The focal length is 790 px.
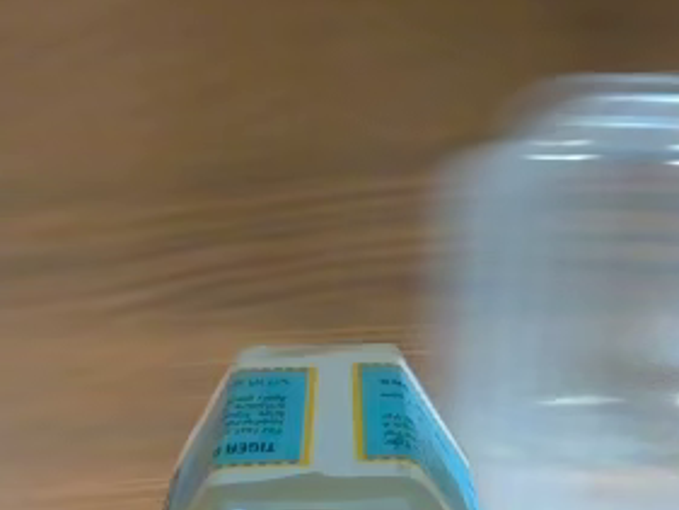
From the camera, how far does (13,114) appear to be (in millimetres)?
241

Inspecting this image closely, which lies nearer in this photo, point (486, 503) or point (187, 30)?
point (187, 30)

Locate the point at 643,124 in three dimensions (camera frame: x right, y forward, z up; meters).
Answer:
(0.105, 0.276, 0.045)

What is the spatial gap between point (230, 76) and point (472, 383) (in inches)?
5.15

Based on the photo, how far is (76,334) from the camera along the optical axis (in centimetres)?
24.8

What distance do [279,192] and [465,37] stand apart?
0.263 ft

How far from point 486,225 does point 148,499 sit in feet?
0.479

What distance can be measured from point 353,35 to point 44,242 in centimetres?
11.9

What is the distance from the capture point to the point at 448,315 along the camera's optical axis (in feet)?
0.882

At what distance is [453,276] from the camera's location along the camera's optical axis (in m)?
0.268

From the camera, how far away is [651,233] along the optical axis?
279mm

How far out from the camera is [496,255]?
0.270 m

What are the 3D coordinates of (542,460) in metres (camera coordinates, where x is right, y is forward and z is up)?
(0.072, 0.279, -0.074)

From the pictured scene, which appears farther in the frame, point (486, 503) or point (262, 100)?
point (486, 503)

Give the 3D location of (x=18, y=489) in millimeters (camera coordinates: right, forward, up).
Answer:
(-104, 248, -76)

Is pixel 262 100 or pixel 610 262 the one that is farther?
pixel 610 262

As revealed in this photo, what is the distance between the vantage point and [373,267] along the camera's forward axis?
0.864 ft

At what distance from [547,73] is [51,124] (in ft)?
0.532

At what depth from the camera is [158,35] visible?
0.810ft

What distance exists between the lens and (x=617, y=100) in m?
0.274

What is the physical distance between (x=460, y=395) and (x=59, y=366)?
13.4cm
